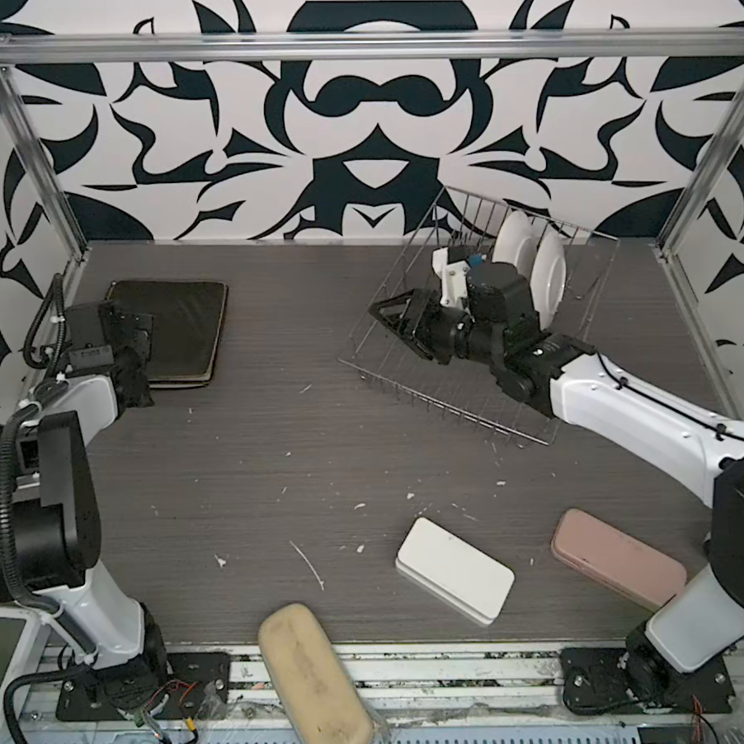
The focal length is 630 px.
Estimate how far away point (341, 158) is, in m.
1.150
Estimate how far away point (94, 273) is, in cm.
122.8
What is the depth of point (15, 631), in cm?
75.7
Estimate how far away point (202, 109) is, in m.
1.058
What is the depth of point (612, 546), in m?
0.846
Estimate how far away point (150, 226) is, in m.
1.265
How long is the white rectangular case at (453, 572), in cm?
14.3
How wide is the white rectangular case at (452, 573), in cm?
7.9
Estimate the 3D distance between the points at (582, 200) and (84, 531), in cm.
105.9
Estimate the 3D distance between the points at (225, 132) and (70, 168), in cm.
30.9
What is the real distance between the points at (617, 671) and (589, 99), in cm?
85.2
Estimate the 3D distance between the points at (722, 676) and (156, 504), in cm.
76.1
